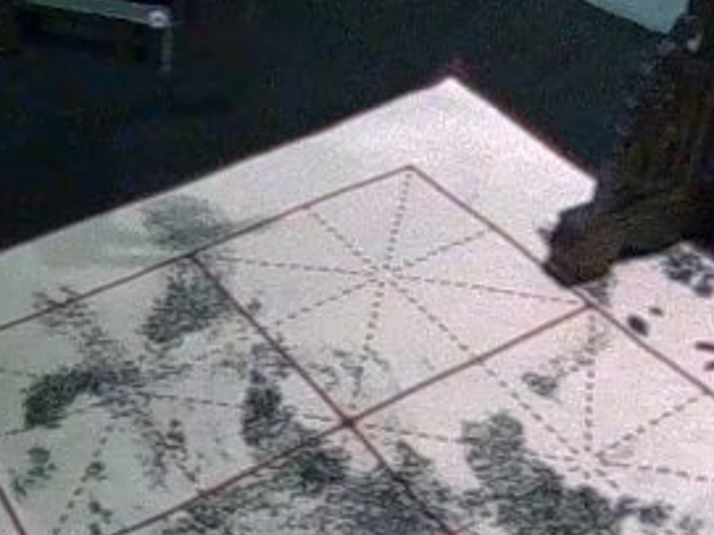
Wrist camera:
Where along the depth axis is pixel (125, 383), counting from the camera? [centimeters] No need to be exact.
Around 32 cm

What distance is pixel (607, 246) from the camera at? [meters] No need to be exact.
Around 0.35 m

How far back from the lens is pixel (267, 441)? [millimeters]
Around 301 mm

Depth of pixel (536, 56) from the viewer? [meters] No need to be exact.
Around 0.48 m

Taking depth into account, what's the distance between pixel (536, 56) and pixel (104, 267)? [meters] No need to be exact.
Around 0.22 m

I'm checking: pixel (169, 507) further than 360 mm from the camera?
Nope

